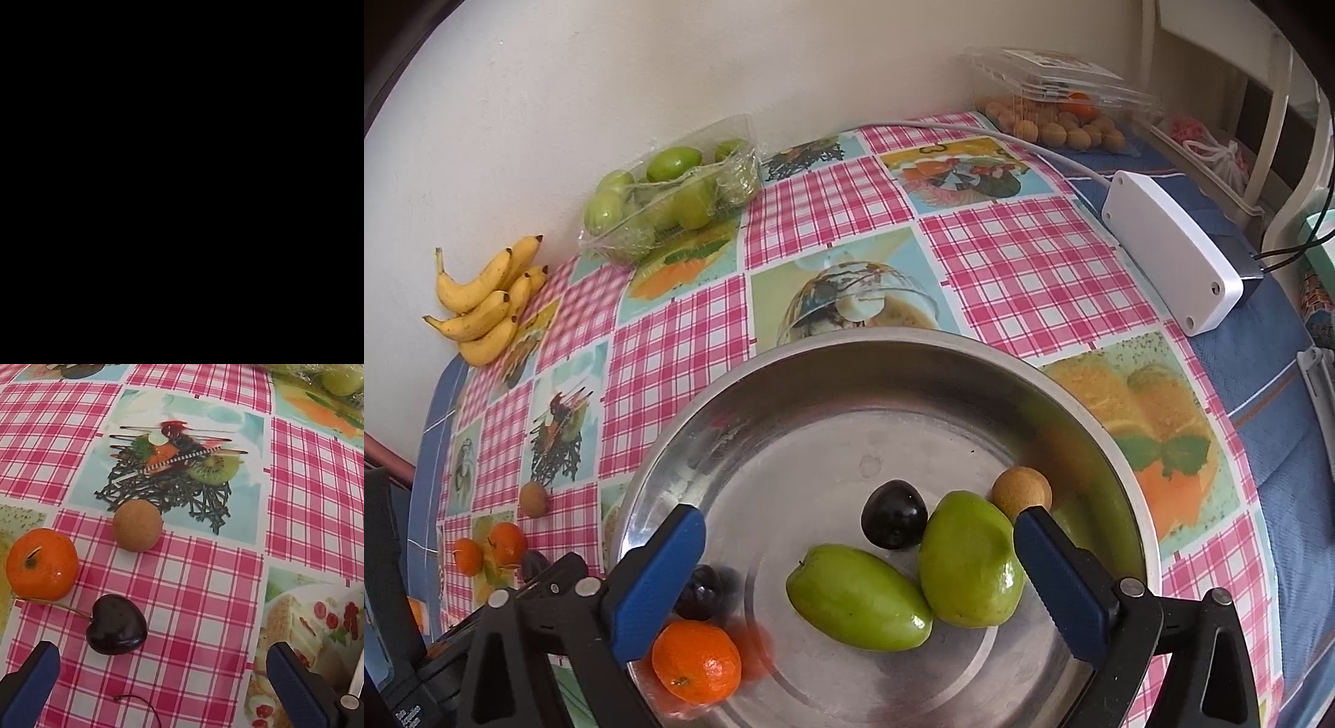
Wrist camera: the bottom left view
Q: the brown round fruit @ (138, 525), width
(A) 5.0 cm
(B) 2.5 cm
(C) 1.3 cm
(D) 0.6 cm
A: B
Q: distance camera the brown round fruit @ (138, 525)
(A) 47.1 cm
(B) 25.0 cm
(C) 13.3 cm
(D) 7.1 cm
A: C
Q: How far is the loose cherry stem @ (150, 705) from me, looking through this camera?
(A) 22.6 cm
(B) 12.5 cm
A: B
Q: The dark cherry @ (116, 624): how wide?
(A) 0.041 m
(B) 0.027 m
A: B
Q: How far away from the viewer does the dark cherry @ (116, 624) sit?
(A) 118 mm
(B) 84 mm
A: A
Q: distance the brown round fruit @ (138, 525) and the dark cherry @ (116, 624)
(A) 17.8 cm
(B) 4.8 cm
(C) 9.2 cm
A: B
